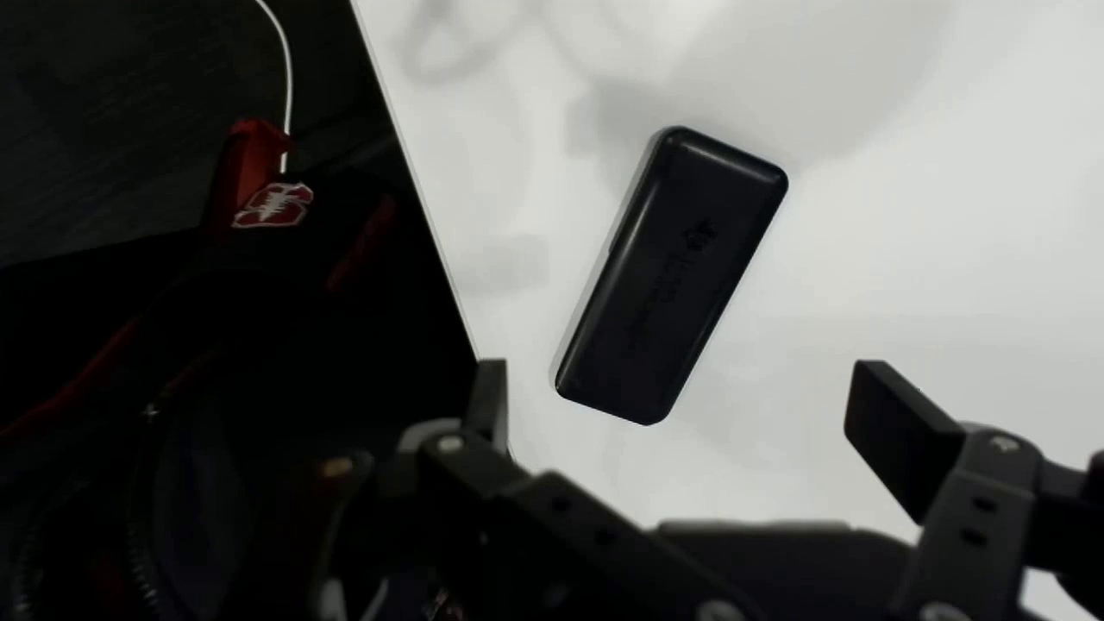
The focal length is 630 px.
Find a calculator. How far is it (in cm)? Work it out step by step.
Position in the image: (638, 354)
Opposite edges: (610, 413), (726, 145)
Size in the image = √((726 − 610)² + (413 − 145)²) = 292 px
Actual size ≈ 19.1 cm
Depth = focal length × actual size / size in the image = 630 × 19.1 / 292 = 41.2 cm
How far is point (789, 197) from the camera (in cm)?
39.7
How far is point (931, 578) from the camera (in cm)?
7.4
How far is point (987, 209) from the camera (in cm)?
40.1
